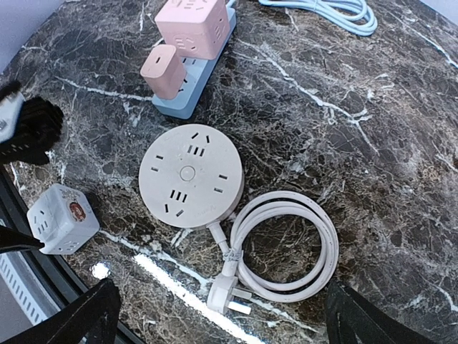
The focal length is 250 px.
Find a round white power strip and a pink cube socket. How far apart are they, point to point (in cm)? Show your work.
Round white power strip: pixel (191, 171), depth ≈ 22.5 cm
Pink cube socket: pixel (193, 25), depth ≈ 20.9 cm
Difference across the image ≈ 14.2 cm
Depth difference = 22.5 - 20.9 = 1.6 cm
Distance = √(difference across the image² + depth difference²) = √(14.2² + 1.6²) = 14.3 cm
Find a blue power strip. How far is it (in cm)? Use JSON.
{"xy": [180, 107], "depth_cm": 24.8}
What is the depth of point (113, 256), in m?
0.241
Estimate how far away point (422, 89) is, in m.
0.243
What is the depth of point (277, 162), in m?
0.245
